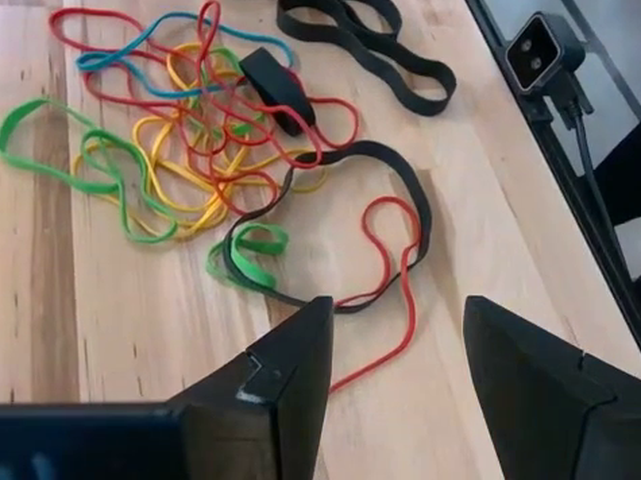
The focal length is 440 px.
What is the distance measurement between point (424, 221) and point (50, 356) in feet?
0.677

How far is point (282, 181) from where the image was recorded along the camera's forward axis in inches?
10.61

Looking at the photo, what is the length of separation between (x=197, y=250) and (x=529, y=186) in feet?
0.755

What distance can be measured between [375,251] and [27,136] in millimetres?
201

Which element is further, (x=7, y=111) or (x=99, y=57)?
(x=99, y=57)

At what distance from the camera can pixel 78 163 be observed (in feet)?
0.828

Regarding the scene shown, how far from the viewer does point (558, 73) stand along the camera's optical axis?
1.024ft

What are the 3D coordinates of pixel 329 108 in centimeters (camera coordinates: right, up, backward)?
(0.7, 9.0, -30.1)

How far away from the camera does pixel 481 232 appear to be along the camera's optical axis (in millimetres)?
278

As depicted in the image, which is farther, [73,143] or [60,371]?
[73,143]

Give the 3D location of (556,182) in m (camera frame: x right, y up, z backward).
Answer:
(0.177, 0.043, -0.310)

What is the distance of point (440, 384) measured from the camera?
0.758 feet

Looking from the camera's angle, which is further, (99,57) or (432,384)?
(99,57)

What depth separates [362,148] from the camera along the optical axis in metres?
0.284

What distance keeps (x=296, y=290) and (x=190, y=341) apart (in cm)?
5.8

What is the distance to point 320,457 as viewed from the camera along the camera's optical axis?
0.207 meters

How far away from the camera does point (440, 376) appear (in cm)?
23.3

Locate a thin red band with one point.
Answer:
[405,286]
